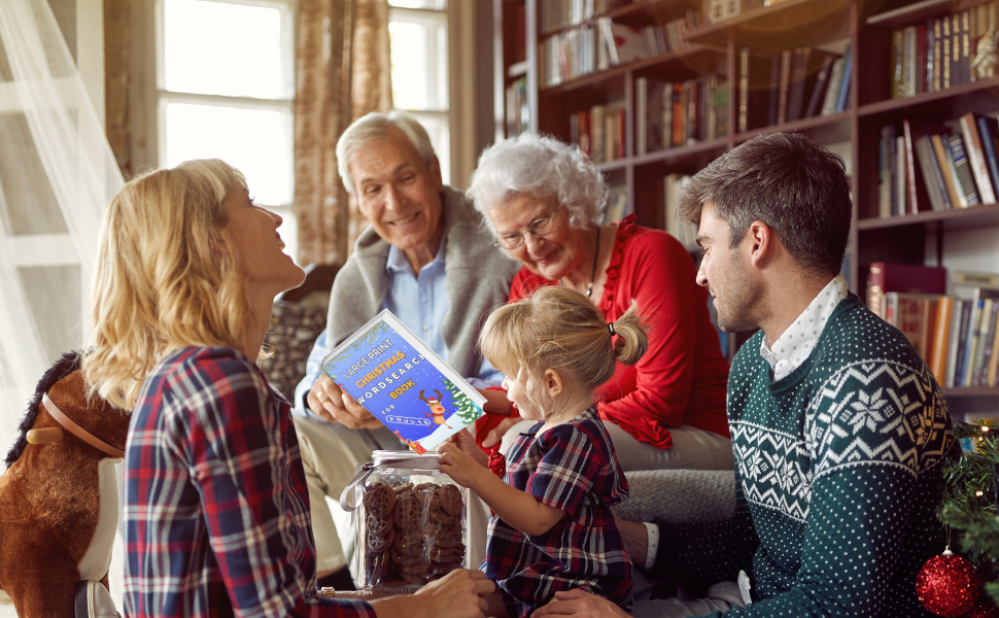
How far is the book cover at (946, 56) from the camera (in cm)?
247.1
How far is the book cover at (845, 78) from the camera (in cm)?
272.5
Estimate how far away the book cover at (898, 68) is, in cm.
260.7
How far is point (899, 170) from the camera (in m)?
2.57
